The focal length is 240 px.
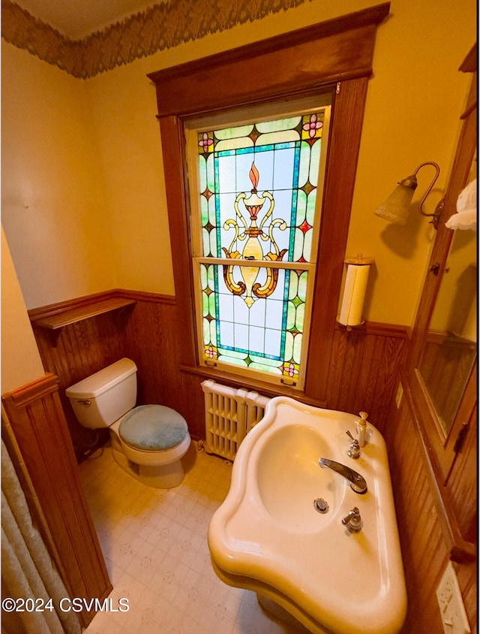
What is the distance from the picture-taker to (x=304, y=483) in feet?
3.09

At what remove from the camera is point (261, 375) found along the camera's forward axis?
149 cm

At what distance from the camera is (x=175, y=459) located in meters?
1.44

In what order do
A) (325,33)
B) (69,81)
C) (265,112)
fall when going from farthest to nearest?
(69,81) → (265,112) → (325,33)

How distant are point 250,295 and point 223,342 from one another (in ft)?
1.22

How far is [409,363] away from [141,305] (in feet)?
5.16

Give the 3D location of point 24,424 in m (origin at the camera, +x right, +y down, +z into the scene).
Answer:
(-0.67, 0.33, 0.75)

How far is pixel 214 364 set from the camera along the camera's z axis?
162 cm

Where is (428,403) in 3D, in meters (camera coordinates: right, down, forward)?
(0.58, 0.27, 0.75)

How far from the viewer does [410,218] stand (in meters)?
0.97

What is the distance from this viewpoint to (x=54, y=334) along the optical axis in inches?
56.9

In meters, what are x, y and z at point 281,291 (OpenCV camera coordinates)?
(0.23, -0.14, 1.32)

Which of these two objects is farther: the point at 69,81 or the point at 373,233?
the point at 69,81

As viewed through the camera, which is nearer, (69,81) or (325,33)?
(325,33)

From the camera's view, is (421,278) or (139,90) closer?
(421,278)

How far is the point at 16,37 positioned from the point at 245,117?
1093mm

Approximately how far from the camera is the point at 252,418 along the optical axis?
1.48m

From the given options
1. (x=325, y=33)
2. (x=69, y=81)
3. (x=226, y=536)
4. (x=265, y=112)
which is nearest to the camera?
(x=226, y=536)

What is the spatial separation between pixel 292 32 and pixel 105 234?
1.40 m

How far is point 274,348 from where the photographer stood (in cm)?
144

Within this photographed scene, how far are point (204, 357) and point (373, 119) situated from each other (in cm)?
145

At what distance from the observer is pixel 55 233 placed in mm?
1378

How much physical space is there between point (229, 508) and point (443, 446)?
0.60 metres
